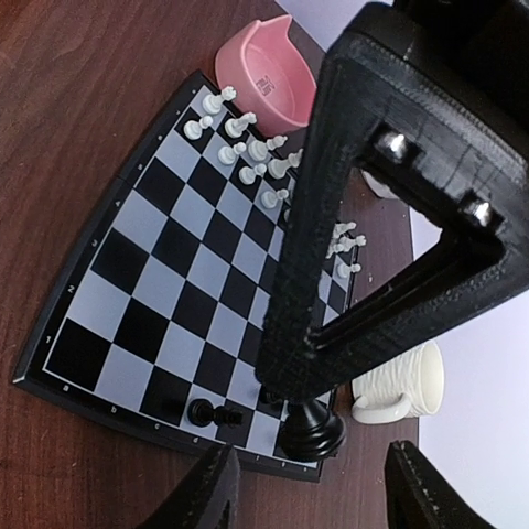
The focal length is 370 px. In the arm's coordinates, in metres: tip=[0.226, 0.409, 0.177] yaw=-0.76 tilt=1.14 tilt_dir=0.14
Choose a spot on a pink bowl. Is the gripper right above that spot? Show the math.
Pink bowl: at (260, 63)
Going straight down, the gripper lands at: (312, 461)
Error right in the image ≈ 0.101 m (as if seen from straight overhead; perspective puts the point's pixel left of the landing spot)
Error up in the image ≈ 0.365 m
Image right, in the arm's axes = (cos(yaw), sin(yaw)) = (cos(-0.76), sin(-0.76)) = (0.725, -0.689)
Image up, in the arm's axes = (-sin(yaw), cos(yaw)) = (0.689, 0.725)
Move = error right × image right + error up × image up = 0.101 × (0.725, -0.689) + 0.365 × (0.689, 0.725) = (0.325, 0.195) m
New position = tip + move = (0.226, 0.409) + (0.325, 0.195) = (0.551, 0.604) m
Distance to move = √(0.325² + 0.195²) = 0.379 m
Lined up (within 0.02 m)? 0.379 ≥ 0.02, so no
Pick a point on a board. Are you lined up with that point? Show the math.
Board: at (150, 325)
Going straight down, the gripper lands at: (312, 461)
Error right in the image ≈ 0.028 m (as if seen from straight overhead; perspective puts the point's pixel left of the landing spot)
Error up in the image ≈ 0.062 m
Image right, in the arm's axes = (cos(yaw), sin(yaw)) = (cos(-0.76), sin(-0.76)) = (0.725, -0.689)
Image up, in the arm's axes = (-sin(yaw), cos(yaw)) = (0.689, 0.725)
Move = error right × image right + error up × image up = 0.028 × (0.725, -0.689) + 0.062 × (0.689, 0.725) = (0.063, 0.026) m
New position = tip + move = (0.226, 0.409) + (0.063, 0.026) = (0.289, 0.435) m
Distance to move = √(0.063² + 0.026²) = 0.068 m
Lined up (within 0.02 m)? 0.068 ≥ 0.02, so no
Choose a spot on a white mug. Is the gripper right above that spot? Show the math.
White mug: at (405, 388)
Going straight down, the gripper lands at: (312, 461)
Error right in the image ≈ 0.296 m
Error up in the image ≈ 0.029 m
Image right, in the arm's axes = (cos(yaw), sin(yaw)) = (cos(-0.76), sin(-0.76)) = (0.725, -0.689)
Image up, in the arm's axes = (-sin(yaw), cos(yaw)) = (0.689, 0.725)
Move = error right × image right + error up × image up = 0.296 × (0.725, -0.689) + 0.029 × (0.689, 0.725) = (0.235, -0.183) m
New position = tip + move = (0.226, 0.409) + (0.235, -0.183) = (0.461, 0.226) m
Distance to move = √(0.235² + (-0.183)²) = 0.298 m
Lined up (within 0.02 m)? 0.298 ≥ 0.02, so no
